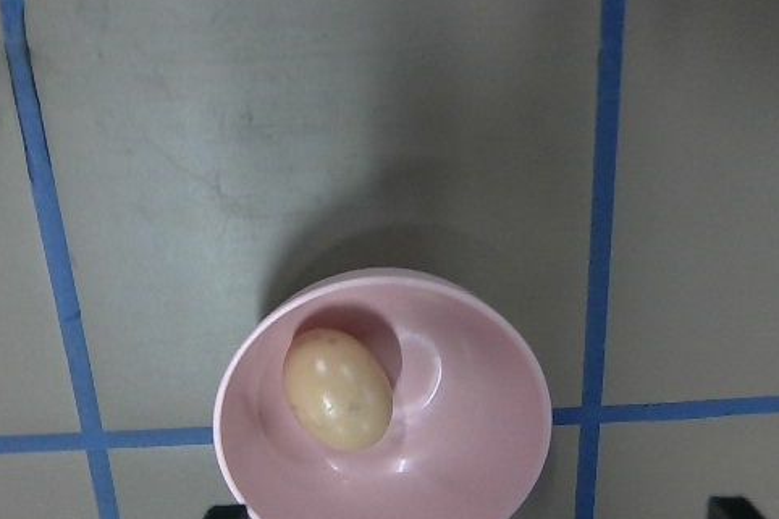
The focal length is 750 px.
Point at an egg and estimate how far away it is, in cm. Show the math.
Pixel: (336, 387)
Edges: (293, 345), (382, 434)
Span in pixels = sqrt((382 - 293)^2 + (434 - 345)^2) = 126 px
Physical span: about 5.5 cm
Distance from the camera = focal length * physical span / span in pixels = 750 * 5.5 / 126 = 32.7 cm
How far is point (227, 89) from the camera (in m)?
0.312
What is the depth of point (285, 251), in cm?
33.7
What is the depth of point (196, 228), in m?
0.331
